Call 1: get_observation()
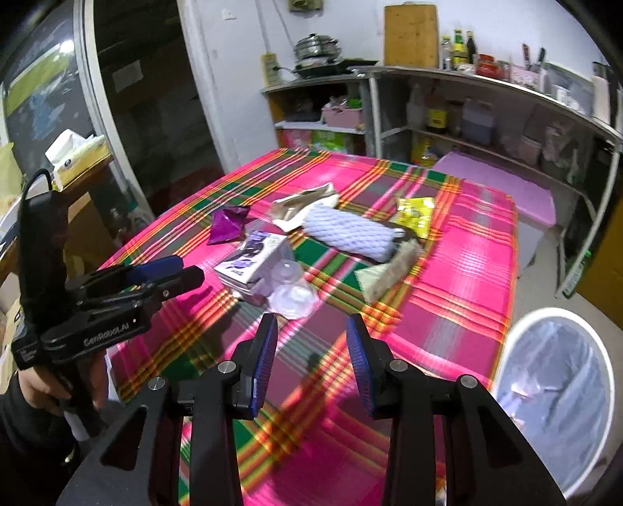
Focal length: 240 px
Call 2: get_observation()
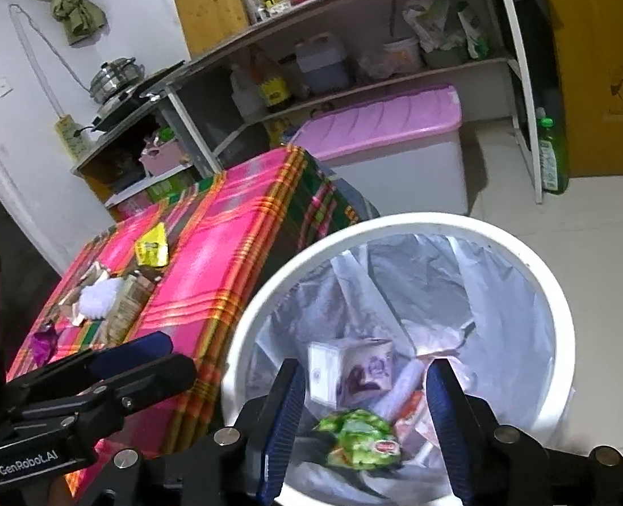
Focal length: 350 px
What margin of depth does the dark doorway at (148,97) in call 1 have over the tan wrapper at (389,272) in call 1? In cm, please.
Close to 155.3 centimeters.
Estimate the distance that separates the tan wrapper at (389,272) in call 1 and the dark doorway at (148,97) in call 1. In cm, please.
Estimated: 308.7 centimeters.
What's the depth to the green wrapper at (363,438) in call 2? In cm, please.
It's about 25.1 centimeters away.
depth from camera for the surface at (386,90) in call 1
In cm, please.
It's about 85.3 centimeters away.
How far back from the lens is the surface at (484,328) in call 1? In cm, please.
That's 16.7 centimeters.
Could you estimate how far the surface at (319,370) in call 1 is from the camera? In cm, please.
The surface at (319,370) in call 1 sits about 17.6 centimeters away.
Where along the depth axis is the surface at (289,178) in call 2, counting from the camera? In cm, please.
Estimated at 42.6 centimeters.
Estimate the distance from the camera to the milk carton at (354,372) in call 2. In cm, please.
The camera is 29.2 centimeters from the milk carton at (354,372) in call 2.
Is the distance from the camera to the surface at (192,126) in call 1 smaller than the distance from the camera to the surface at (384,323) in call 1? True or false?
false
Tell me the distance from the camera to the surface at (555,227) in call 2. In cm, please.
It's roughly 78.3 centimeters from the lens.
